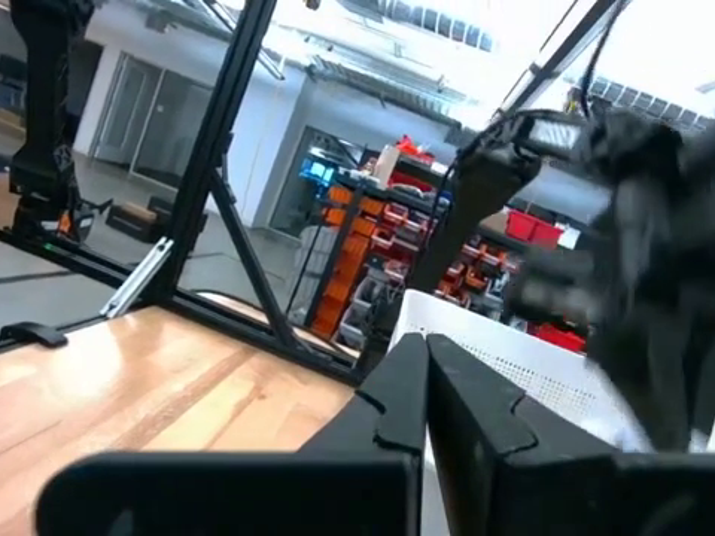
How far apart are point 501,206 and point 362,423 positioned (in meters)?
0.592

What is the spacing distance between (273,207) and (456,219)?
4.372 meters

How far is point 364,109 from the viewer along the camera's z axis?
4.754 metres

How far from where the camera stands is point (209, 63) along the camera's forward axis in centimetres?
481.6

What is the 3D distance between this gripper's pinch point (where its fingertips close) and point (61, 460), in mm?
387

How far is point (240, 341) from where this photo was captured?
76.4 centimetres

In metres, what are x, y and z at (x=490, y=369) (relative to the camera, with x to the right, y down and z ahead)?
(0.023, 0.017, 0.082)

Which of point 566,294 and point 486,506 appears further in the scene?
point 566,294

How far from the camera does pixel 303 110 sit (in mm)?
4774

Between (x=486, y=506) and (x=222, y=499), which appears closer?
(x=222, y=499)

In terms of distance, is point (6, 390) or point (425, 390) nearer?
point (425, 390)

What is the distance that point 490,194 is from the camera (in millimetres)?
607

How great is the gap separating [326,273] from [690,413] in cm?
249.7

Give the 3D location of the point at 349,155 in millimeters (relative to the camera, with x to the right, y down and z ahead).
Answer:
(-78, -1115, 4794)

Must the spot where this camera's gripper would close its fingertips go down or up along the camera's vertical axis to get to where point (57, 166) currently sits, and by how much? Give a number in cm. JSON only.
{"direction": "up", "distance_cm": 18.0}

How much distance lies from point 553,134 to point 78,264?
0.749 metres

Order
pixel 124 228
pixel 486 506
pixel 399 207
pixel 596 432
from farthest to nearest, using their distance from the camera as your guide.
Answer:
pixel 124 228 > pixel 399 207 > pixel 596 432 > pixel 486 506

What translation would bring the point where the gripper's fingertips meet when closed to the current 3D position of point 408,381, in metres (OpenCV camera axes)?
(-0.006, 0.000, -0.031)

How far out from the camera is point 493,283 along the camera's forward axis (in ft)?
7.994

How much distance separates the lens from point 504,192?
1.988ft

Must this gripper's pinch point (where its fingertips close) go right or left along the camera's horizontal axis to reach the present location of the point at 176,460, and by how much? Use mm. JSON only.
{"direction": "left", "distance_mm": 28}

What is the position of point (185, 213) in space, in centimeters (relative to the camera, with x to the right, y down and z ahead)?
(-26.6, -8.4, 75.6)

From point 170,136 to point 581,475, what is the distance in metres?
5.364

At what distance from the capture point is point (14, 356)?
0.492 m

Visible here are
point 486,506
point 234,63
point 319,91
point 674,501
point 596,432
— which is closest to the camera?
point 674,501

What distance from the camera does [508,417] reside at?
65 millimetres

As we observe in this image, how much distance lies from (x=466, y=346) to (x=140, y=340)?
0.441m
